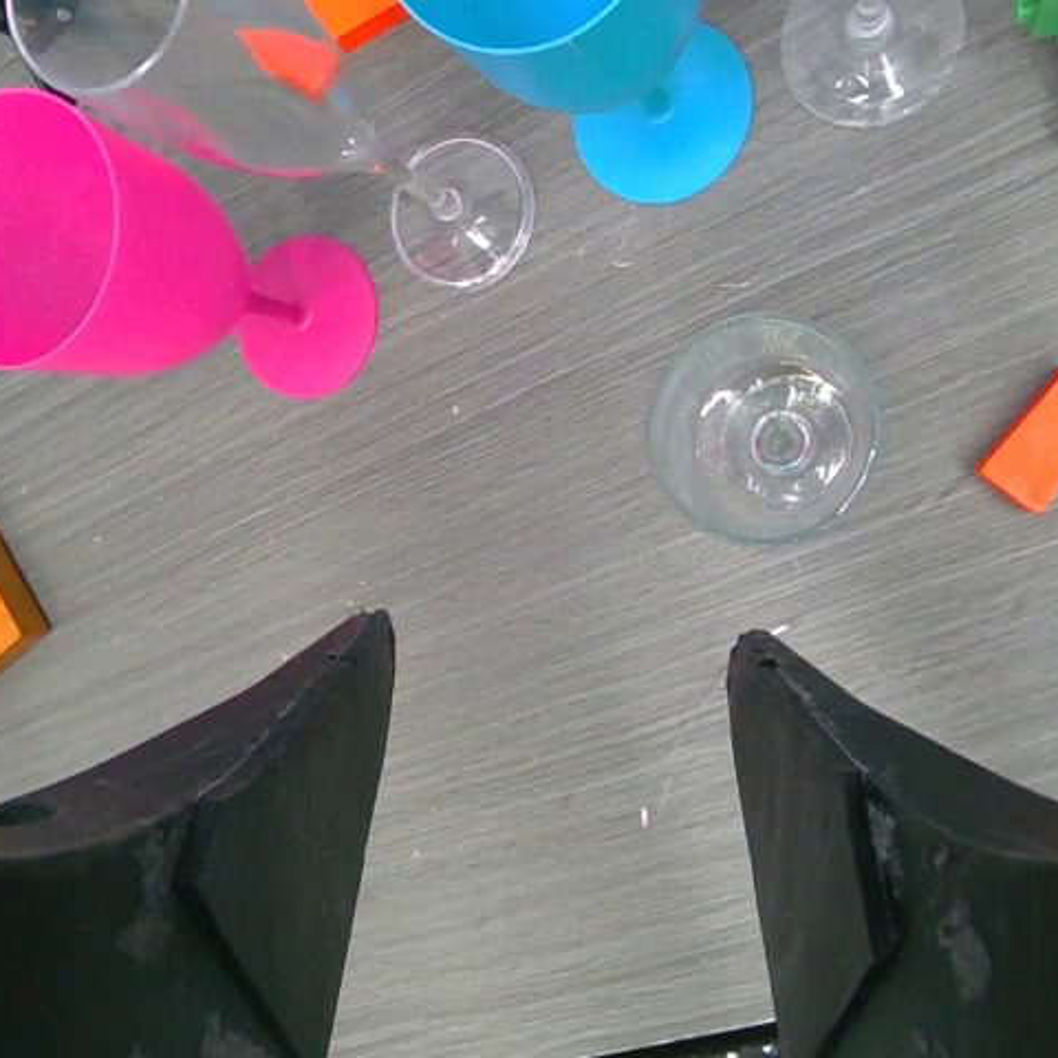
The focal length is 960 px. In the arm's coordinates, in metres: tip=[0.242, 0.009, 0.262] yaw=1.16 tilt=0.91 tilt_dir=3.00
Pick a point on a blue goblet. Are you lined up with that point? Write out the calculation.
Blue goblet: pixel (611, 60)
Where the gripper would land if it went straight down: (761, 566)
Error right in the picture: about -0.022 m
Error up in the picture: about 0.140 m
Picture right, in the arm's axes = (cos(yaw), sin(yaw)) = (cos(1.16), sin(1.16)) = (0.399, 0.917)
Picture up, in the arm's axes = (-sin(yaw), cos(yaw)) = (-0.917, 0.399)
Move = error right * picture right + error up * picture up = -0.022 * (0.399, 0.917) + 0.140 * (-0.917, 0.399) = (-0.137, 0.036) m
Goal = tip + move = (0.242, 0.009) + (-0.137, 0.036) = (0.105, 0.045) m
Distance to move = sqrt((-0.137)^2 + 0.036^2) = 0.142 m
Lined up (within 0.02 m)? 0.142 >= 0.02, so no
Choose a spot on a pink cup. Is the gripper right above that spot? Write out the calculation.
Pink cup: pixel (78, 263)
Where the gripper would land if it went straight down: (761, 566)
Error right in the picture: about -0.224 m
Error up in the picture: about 0.108 m
Picture right, in the arm's axes = (cos(yaw), sin(yaw)) = (cos(1.16), sin(1.16)) = (0.399, 0.917)
Picture up, in the arm's axes = (-sin(yaw), cos(yaw)) = (-0.917, 0.399)
Move = error right * picture right + error up * picture up = -0.224 * (0.399, 0.917) + 0.108 * (-0.917, 0.399) = (-0.188, -0.162) m
Goal = tip + move = (0.242, 0.009) + (-0.188, -0.162) = (0.054, -0.153) m
Distance to move = sqrt((-0.188)^2 + (-0.162)^2) = 0.248 m
Lined up (within 0.02 m)? 0.248 >= 0.02, so no
